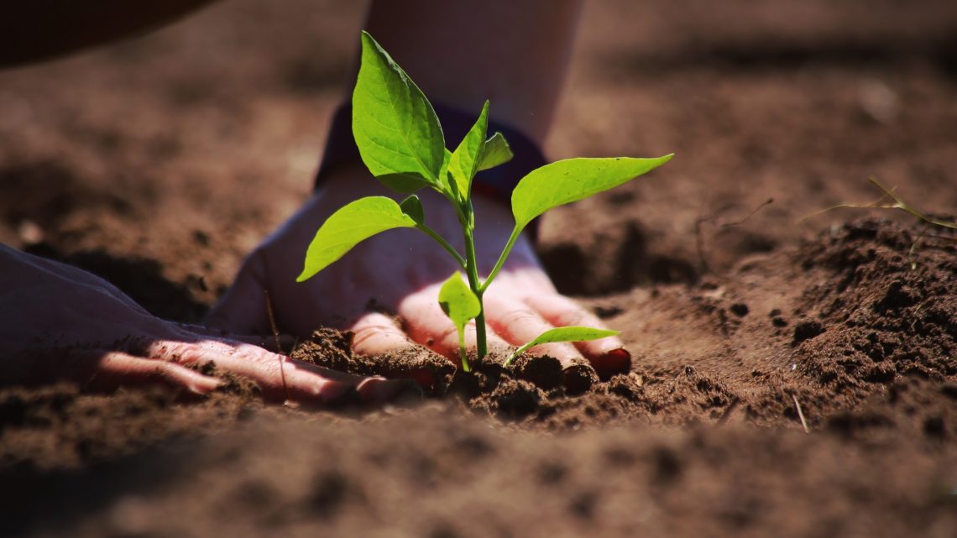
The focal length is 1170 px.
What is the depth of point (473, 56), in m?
0.505
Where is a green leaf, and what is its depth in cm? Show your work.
Pixel: (573, 183)
Endpoints: (512, 202), (671, 154)
Size in the image = √((671 - 512)² + (202 - 154)²) = 166 px
Physical size ≈ 4.9 cm
Distance from the camera = focal length × physical size / size in the image = 1170 × 4.9 / 166 = 34.5 cm
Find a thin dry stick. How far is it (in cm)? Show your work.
Pixel: (277, 342)
Endpoints: (266, 289), (287, 402)
Size in the image = √((287 - 266)² + (402 - 289)²) = 115 px
Physical size ≈ 3.7 cm
Distance from the camera = focal length × physical size / size in the image = 1170 × 3.7 / 115 = 37.6 cm
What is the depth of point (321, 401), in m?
0.343
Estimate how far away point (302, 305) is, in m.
0.437
